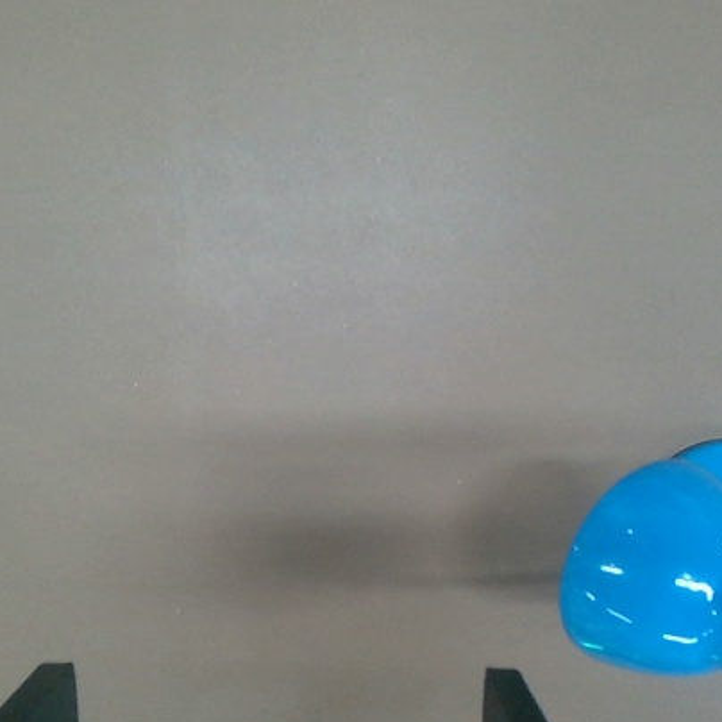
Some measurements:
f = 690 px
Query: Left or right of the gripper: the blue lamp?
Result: right
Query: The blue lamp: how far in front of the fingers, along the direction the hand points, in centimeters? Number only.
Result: 15.2
